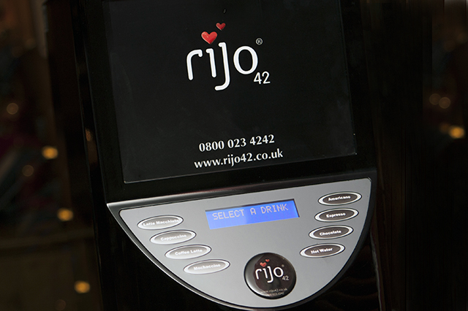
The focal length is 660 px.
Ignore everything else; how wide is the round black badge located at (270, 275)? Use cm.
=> Probably around 3.8 cm.
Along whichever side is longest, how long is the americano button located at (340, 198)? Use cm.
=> I'd put the americano button located at (340, 198) at 3.2 cm.
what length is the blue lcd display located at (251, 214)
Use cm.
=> Somewhere around 6.7 cm.
